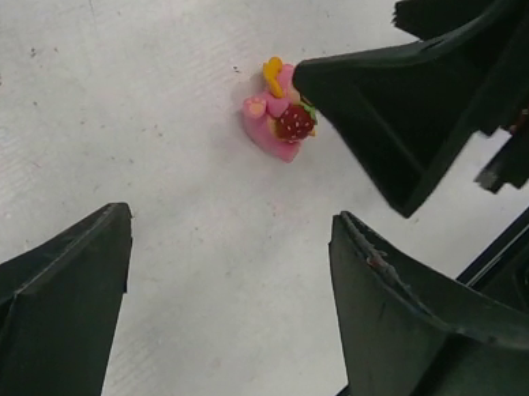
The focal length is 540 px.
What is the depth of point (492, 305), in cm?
8.2
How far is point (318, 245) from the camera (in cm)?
35.5
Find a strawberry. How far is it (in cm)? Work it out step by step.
Location: (296, 124)
Opposite edges: (283, 112), (310, 133)
Apparent size = √((310 − 283)² + (133 − 112)²) = 34 px
True size ≈ 2.1 cm
Depth = focal length × true size ÷ apparent size = 540 × 2.1 ÷ 34 = 33.4 cm
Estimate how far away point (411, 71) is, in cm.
19.4
